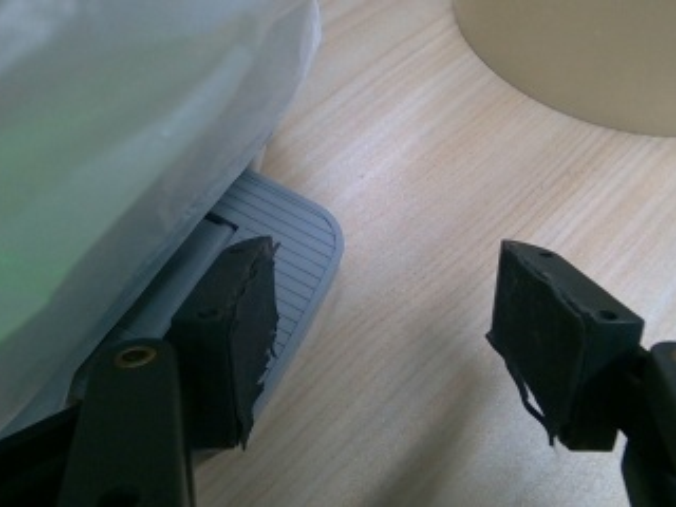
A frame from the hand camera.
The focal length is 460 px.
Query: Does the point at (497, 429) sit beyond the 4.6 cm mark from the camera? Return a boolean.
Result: true
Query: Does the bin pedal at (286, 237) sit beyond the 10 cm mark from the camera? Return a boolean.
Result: true
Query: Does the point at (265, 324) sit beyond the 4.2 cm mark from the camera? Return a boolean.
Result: true
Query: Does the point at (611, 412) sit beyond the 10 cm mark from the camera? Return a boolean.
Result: false
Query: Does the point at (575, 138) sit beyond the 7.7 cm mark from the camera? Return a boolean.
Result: true
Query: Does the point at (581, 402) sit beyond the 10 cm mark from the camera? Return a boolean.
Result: false
